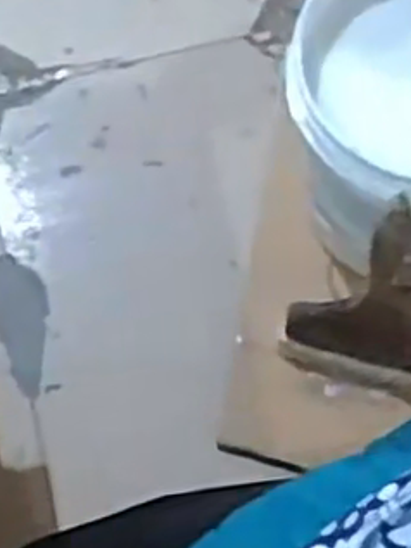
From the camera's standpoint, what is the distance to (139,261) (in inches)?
36.45

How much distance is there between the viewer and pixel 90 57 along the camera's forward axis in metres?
1.011

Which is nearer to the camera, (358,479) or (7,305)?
(358,479)

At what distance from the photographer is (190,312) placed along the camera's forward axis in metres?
0.906

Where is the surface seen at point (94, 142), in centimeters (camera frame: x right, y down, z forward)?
(-10.1, -11.8, 97.8)

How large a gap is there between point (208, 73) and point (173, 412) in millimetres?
321

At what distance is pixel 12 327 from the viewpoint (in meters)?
0.914

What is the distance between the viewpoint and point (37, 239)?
3.077 feet

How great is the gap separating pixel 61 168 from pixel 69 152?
1.7 centimetres

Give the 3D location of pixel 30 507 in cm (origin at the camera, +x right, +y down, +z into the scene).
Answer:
(-14.1, 18.8, 86.0)

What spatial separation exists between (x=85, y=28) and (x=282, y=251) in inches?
11.55

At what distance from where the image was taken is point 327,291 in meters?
0.889

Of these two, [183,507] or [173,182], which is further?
[173,182]

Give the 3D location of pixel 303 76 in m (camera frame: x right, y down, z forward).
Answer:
(0.068, -0.137, 0.753)

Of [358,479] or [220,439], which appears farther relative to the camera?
[220,439]

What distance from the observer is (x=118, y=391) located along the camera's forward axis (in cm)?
88.5

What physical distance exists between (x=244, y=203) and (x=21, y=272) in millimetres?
202

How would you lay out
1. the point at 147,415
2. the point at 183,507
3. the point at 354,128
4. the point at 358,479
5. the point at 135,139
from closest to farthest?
the point at 358,479, the point at 183,507, the point at 354,128, the point at 147,415, the point at 135,139

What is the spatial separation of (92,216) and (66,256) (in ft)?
0.138

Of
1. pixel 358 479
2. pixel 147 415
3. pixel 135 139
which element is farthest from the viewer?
pixel 135 139

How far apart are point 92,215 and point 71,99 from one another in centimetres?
12.4

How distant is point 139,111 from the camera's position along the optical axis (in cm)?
98.8

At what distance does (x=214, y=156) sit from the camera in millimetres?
954
